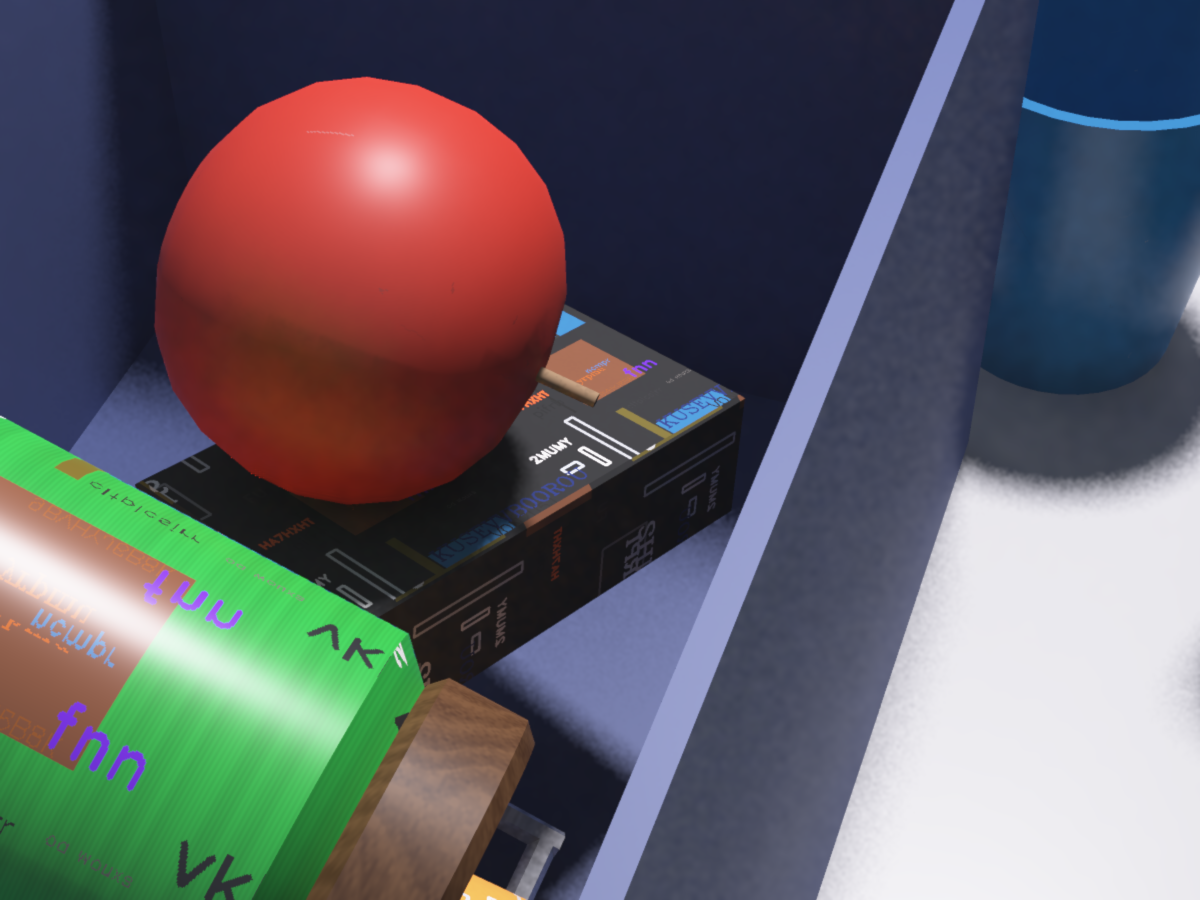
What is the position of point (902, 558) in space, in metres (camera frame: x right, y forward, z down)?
(0.059, 0.429, 0.021)

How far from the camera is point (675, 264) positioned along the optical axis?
1.638ft

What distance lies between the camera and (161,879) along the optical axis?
0.236 meters

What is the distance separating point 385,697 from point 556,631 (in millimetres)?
219

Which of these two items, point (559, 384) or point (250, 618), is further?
point (559, 384)

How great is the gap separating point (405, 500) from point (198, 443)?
0.160 metres

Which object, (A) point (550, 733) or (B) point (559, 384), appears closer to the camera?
(B) point (559, 384)

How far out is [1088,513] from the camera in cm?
49.7

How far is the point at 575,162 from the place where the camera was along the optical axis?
48.8 cm

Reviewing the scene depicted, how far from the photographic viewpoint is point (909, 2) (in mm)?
429

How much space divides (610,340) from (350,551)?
0.080 metres

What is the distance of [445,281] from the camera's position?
0.322 m

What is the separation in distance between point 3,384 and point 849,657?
0.201 m

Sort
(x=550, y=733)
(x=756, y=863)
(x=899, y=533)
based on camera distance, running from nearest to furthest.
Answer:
(x=756, y=863)
(x=899, y=533)
(x=550, y=733)

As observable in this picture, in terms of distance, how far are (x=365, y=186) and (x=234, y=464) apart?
0.223ft

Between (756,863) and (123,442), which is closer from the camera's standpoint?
(756,863)

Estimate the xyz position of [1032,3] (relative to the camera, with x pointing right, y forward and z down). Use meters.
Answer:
(0.081, 0.414, -0.084)

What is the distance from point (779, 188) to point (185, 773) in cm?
26.6

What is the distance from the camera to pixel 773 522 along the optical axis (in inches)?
10.56

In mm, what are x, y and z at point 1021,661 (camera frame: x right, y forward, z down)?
(90, 468, 45)

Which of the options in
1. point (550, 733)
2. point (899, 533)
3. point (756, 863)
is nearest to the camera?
point (756, 863)

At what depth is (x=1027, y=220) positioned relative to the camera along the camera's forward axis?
0.482 m

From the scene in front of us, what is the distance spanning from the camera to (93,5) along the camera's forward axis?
47.2 cm
